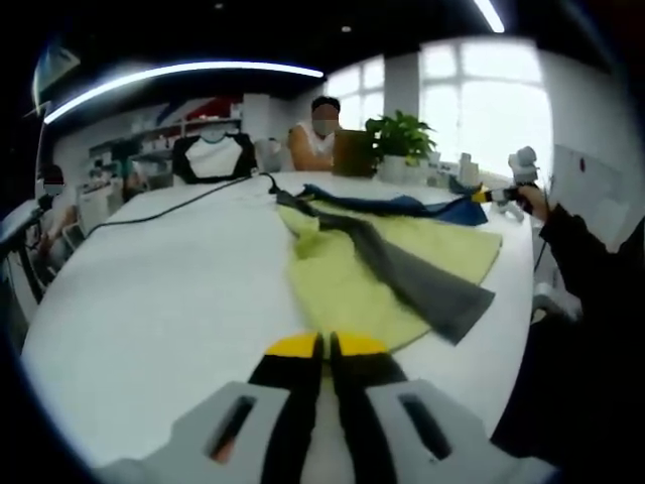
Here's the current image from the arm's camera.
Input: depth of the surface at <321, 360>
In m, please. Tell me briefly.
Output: The distance between the lens and the surface at <321, 360> is 0.097 meters.
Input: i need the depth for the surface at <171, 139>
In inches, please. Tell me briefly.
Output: In this image, the depth of the surface at <171, 139> is roughly 132.2 inches.
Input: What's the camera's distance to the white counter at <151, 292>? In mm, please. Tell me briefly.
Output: In this image, the depth of the white counter at <151, 292> is roughly 147 millimeters.
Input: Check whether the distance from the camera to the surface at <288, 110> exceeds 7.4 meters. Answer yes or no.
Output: no
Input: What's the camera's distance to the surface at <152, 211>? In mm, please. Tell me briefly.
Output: In this image, the depth of the surface at <152, 211> is roughly 409 millimeters.
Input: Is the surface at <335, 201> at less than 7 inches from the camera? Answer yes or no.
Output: no
